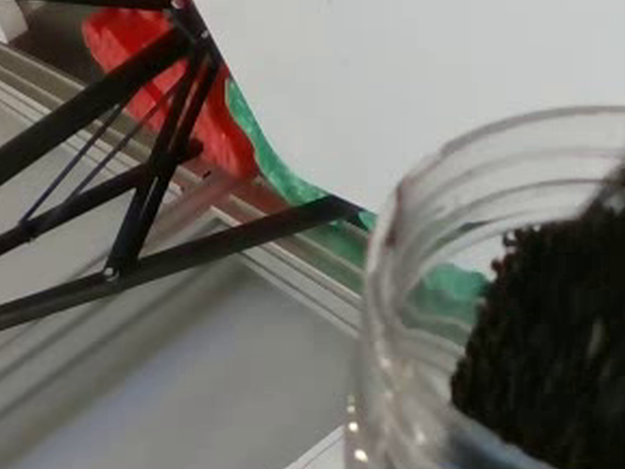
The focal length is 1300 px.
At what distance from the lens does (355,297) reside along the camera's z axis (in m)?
0.892

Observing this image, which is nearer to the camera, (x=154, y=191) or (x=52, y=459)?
(x=154, y=191)

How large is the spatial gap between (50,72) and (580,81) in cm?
120.5

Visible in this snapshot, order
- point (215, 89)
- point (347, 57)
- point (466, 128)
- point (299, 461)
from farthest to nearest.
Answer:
point (215, 89) → point (299, 461) → point (347, 57) → point (466, 128)

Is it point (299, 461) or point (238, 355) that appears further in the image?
point (238, 355)

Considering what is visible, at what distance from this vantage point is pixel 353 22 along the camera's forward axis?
0.589 meters

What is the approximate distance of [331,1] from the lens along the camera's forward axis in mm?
594

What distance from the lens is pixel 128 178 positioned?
3.481 feet

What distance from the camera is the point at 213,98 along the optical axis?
39.93 inches

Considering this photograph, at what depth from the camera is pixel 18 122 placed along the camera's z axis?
167.0 cm

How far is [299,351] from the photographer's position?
0.997 meters

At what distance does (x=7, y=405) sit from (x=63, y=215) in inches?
6.34

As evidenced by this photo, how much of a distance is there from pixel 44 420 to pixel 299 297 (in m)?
0.229

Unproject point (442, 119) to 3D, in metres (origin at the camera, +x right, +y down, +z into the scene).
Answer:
(0.056, -0.050, 0.575)

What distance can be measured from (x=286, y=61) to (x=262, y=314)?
1.334ft

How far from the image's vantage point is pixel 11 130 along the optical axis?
1.653 m

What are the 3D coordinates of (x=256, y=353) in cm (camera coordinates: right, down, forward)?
(-4.4, 9.3, 102.0)

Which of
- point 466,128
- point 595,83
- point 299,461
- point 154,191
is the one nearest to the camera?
point 595,83

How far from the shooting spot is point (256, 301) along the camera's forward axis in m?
1.079

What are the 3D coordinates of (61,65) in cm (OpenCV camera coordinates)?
(-30.7, -20.6, 162.0)

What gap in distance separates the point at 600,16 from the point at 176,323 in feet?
2.326

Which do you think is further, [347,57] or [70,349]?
[70,349]

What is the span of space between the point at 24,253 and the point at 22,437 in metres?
0.252
